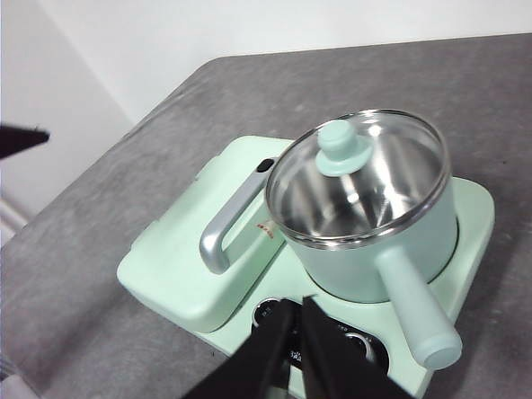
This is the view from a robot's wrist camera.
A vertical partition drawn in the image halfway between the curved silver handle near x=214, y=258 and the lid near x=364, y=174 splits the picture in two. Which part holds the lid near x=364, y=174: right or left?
right
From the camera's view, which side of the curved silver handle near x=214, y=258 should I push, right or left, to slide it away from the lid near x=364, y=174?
right
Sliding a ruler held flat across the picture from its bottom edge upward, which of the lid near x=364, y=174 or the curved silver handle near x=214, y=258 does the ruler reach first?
the curved silver handle
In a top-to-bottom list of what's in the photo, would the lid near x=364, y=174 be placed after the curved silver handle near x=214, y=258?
no
